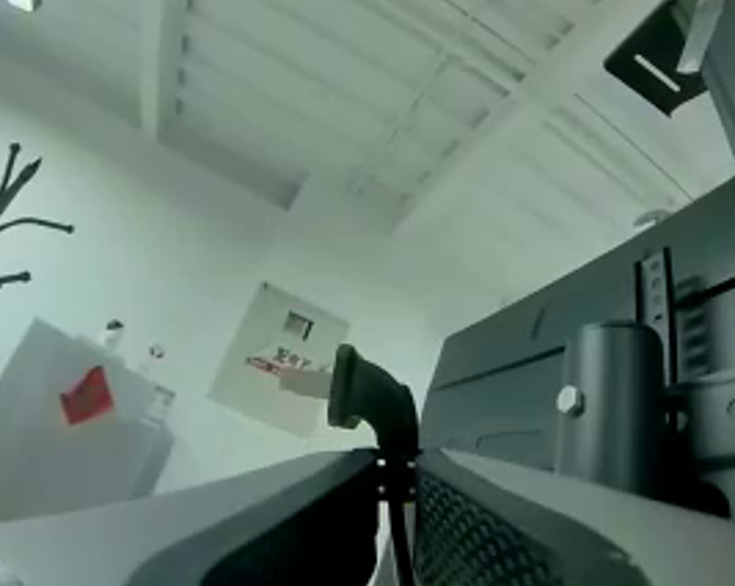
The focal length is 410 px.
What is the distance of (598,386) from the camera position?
6.79 inches

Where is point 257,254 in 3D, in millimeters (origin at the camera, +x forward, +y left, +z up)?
(2154, 582, 198)

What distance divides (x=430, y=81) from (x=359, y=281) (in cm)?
104.3

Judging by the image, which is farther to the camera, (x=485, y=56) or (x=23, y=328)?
(x=23, y=328)

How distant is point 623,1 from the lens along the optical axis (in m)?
0.951

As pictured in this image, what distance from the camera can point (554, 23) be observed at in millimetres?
1204

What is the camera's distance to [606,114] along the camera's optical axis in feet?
4.687

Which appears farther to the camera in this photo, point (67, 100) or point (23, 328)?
point (67, 100)

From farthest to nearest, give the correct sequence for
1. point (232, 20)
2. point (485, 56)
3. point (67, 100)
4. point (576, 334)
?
point (67, 100) > point (232, 20) > point (485, 56) > point (576, 334)

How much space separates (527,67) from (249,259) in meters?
1.596

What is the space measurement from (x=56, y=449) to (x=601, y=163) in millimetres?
2316

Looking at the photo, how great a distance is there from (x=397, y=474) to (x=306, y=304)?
1898mm

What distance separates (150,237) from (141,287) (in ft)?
0.869

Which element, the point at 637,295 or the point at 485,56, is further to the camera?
the point at 485,56

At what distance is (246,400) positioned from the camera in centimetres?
173.2

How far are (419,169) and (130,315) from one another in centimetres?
157.7

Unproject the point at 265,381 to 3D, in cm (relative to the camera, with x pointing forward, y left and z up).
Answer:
(179.0, 44.3, -38.6)

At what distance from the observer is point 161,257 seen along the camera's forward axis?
1.944 metres

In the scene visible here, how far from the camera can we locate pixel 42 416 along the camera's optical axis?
107.9 centimetres

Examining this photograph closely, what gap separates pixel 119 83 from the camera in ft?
6.835

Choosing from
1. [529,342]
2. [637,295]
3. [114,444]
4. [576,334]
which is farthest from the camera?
[114,444]

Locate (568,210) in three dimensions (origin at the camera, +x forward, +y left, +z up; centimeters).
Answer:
(196.7, -103.6, 41.5)

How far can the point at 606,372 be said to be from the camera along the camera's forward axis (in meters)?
0.174
